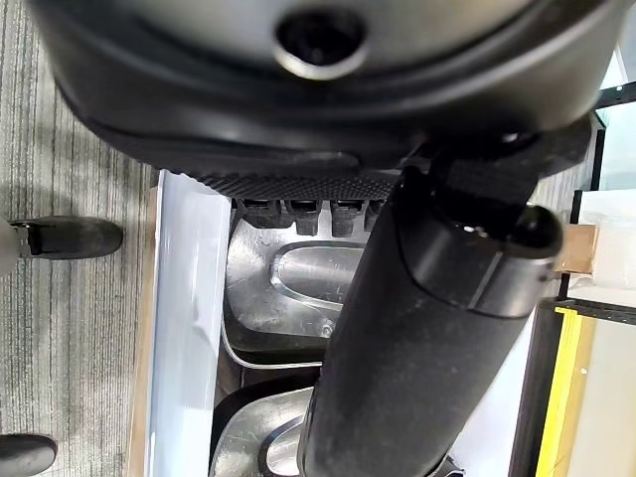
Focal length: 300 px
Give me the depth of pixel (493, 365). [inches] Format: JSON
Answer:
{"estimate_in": 2.6}
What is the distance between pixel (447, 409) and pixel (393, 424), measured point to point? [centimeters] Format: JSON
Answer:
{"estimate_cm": 1.3}
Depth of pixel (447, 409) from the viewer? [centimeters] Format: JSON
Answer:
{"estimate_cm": 7.0}
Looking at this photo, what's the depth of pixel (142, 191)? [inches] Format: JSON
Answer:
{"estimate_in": 21.1}
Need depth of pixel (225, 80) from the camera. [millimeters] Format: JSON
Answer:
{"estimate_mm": 44}
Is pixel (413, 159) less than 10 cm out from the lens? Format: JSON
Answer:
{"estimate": true}
